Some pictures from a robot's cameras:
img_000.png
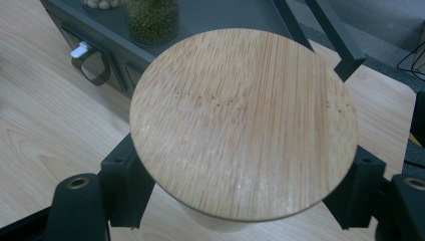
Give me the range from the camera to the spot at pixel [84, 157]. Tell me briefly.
Around 300 millimetres.
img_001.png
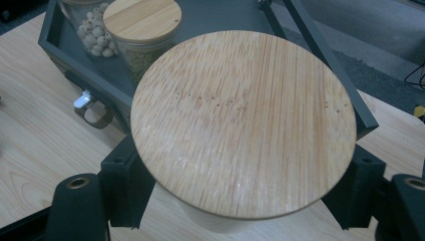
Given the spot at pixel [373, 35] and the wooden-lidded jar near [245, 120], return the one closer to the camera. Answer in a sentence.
The wooden-lidded jar near [245, 120] is closest.
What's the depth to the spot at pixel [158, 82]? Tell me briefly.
68 millimetres, roughly.
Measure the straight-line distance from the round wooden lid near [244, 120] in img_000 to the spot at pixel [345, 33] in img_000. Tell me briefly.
Estimated: 195 millimetres.
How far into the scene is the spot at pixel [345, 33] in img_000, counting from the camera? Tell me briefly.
Somewhere near 198 millimetres.
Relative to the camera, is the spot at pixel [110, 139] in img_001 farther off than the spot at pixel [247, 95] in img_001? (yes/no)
yes
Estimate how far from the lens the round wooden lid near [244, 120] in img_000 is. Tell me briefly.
About 61 millimetres from the camera.
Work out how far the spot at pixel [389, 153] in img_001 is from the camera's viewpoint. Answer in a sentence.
That's 356 millimetres.
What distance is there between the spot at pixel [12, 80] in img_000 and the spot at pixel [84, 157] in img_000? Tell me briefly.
About 193 millimetres, straight-line.
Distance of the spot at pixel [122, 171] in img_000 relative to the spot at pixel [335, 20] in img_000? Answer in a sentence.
My estimate is 231 millimetres.
